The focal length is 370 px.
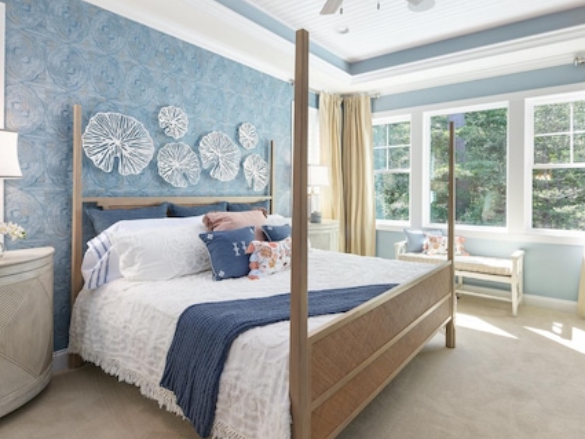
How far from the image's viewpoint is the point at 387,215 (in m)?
5.27

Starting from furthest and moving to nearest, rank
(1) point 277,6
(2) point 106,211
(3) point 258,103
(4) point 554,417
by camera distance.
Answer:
(3) point 258,103
(1) point 277,6
(2) point 106,211
(4) point 554,417

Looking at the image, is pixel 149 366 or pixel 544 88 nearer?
pixel 149 366

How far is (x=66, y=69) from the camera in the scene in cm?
269

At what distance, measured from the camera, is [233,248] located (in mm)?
2630

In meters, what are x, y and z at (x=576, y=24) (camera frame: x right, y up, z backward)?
(2.55, 1.76, -3.03)

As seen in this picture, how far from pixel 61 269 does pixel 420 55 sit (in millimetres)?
3994

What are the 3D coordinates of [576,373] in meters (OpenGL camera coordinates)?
(1.98, -1.07, -2.48)

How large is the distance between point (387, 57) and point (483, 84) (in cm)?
119

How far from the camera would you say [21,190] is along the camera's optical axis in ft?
8.44

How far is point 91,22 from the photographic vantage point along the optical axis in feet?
9.13

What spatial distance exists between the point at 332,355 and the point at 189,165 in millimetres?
2398

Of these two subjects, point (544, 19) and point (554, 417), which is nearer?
point (554, 417)

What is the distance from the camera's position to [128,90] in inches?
120

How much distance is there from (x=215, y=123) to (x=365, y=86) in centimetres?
218

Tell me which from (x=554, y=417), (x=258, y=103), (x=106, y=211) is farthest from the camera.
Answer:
(x=258, y=103)

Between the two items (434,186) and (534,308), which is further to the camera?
(434,186)

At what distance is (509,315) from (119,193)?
12.5 ft

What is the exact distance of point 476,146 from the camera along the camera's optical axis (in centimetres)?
436

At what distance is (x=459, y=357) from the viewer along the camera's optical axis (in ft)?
9.24

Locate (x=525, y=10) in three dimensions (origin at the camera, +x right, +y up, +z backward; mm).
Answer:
(2152, 1934, -3153)

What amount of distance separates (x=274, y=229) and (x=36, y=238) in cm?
160

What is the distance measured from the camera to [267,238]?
9.94 ft
